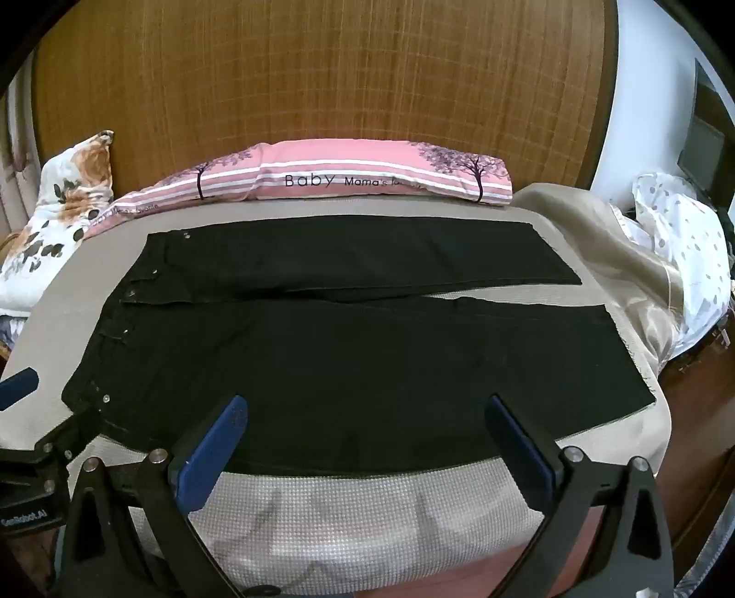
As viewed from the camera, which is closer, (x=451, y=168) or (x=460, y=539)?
(x=460, y=539)

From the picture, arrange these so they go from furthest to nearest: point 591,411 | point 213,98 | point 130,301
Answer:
point 213,98 > point 130,301 > point 591,411

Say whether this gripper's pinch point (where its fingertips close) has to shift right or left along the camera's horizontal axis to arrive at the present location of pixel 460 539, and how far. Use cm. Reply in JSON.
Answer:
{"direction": "right", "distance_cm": 7.1}

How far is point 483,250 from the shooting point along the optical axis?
42.2 cm

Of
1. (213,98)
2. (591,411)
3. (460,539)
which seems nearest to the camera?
(460,539)

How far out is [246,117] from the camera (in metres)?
0.528

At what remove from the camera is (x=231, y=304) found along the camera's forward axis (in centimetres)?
30.4

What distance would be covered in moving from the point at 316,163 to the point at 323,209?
3.63 inches

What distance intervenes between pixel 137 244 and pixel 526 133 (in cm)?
93.7

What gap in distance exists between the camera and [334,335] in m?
0.289

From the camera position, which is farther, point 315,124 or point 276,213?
point 315,124

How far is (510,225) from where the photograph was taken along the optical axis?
0.501 m

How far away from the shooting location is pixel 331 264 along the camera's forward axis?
1.179 ft

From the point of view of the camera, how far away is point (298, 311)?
0.306m

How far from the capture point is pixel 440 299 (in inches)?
13.23

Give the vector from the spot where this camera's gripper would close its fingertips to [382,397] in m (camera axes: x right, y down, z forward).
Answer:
(0.015, 0.040, 0.115)

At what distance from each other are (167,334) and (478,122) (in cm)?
76.3

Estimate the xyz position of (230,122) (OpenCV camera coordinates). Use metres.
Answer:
(-0.332, -0.467, 0.529)

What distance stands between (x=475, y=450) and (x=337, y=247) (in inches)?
12.08

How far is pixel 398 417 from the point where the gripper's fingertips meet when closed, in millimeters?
120

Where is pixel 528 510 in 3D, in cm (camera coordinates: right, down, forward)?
(13.7, 16.7, 16.5)

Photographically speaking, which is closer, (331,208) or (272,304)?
(272,304)

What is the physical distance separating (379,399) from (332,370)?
0.052 meters

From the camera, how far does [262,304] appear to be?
309mm

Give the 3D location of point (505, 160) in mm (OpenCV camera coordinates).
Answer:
(368, -397, 605)

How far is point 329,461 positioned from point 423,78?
73.1 cm

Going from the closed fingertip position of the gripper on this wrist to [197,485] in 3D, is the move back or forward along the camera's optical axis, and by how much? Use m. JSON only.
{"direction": "back", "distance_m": 0.066}
